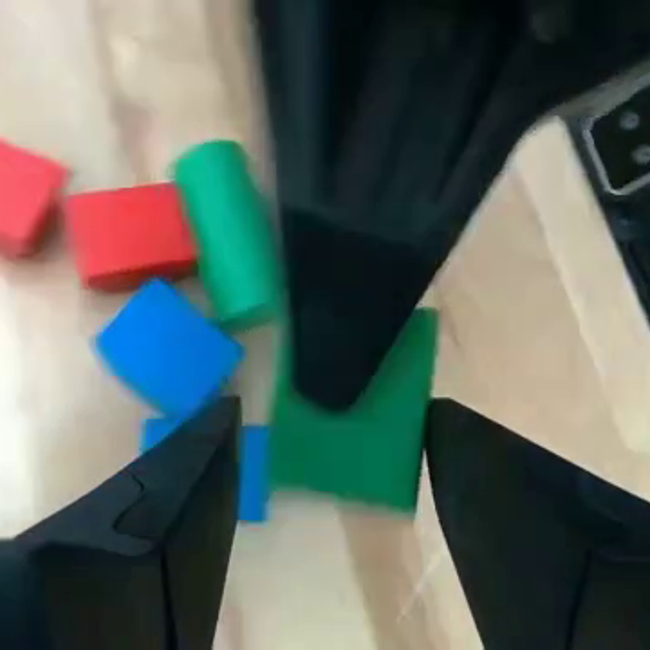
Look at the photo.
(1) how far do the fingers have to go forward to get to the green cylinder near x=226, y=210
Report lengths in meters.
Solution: Something like 0.100 meters.
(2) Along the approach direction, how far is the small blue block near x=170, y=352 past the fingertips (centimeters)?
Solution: 7.1 centimeters in the pointing direction.
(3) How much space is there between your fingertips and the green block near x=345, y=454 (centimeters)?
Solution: Roughly 0.5 centimeters.
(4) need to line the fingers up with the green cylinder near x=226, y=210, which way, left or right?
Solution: Left, no doubt.
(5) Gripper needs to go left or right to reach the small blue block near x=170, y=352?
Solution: The answer is left.
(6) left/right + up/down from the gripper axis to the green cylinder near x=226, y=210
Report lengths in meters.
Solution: Move 0.029 meters left and 0.026 meters up.
